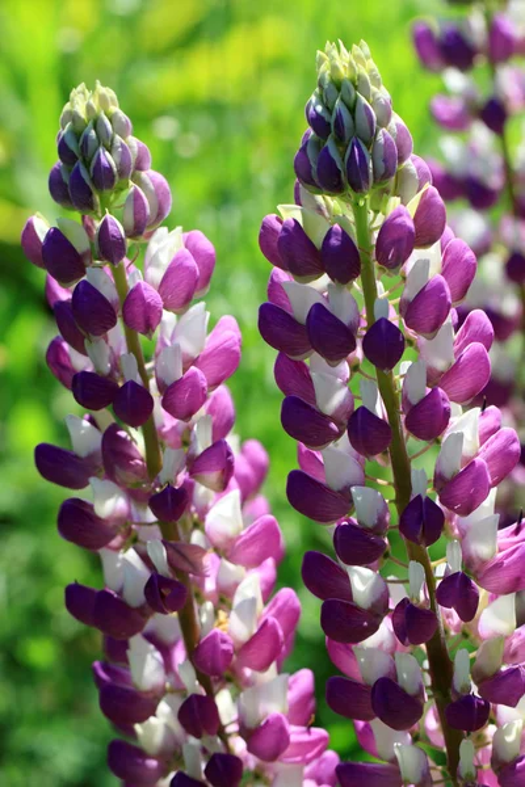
Question: How wide does the dark purple petal at (395, 239) measure?
Answer: about 0.3 inches

Question: How big is the dark purple petal at (395, 239) along its longest side?
Answer: about 0.6 inches

